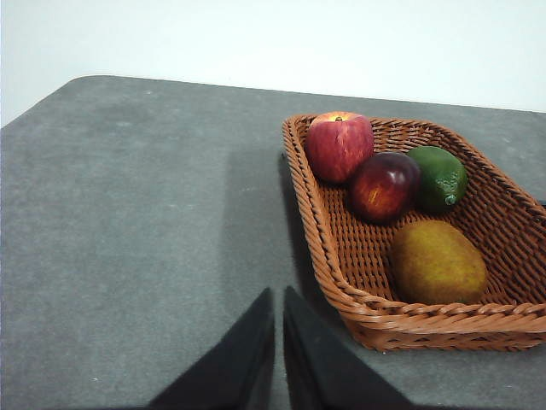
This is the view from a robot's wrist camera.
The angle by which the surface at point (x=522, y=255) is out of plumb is 22 degrees.
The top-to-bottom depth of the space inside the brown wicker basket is 5 cm.
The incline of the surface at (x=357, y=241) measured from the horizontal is 1 degree.
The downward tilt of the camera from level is 33 degrees.
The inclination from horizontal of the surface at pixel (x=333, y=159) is 89 degrees.
